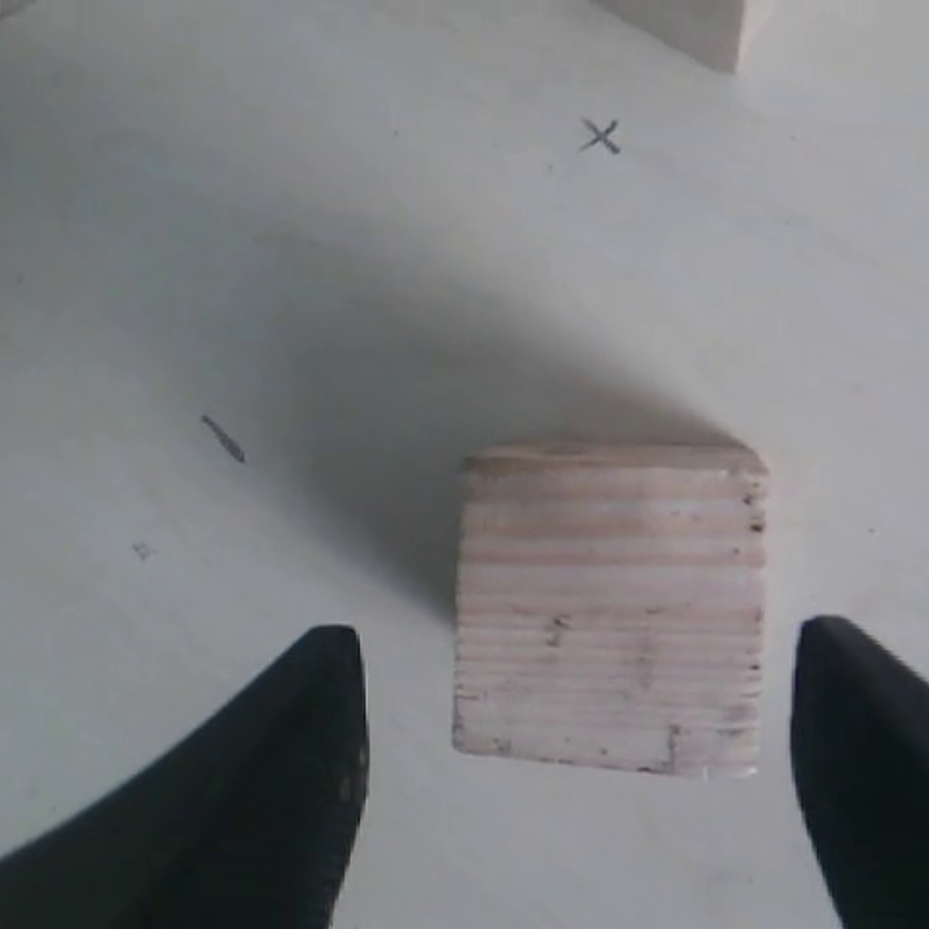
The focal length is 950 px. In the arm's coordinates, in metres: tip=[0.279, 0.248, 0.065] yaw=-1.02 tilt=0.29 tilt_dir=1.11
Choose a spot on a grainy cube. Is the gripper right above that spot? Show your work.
Grainy cube: pixel (612, 560)
Spot straight below the gripper: (609, 612)
Offset right in the image ≈ 0.000 m
Offset up in the image ≈ 0.008 m
Image right, in the arm's axes = (cos(yaw), sin(yaw)) = (cos(-1.02), sin(-1.02)) = (0.523, -0.852)
Image up, in the arm's axes = (-sin(yaw), cos(yaw)) = (0.852, 0.523)
Move = offset right × image right + offset up × image up = 0.000 × (0.523, -0.852) + 0.008 × (0.852, 0.523) = (0.007, 0.004) m
Goal = tip + move = (0.279, 0.248) + (0.007, 0.004) = (0.286, 0.252) m
Distance to move = √(0.007² + 0.004²) = 0.008 m
Lined up (within 0.02 m)? 0.008 < 0.02, so yes
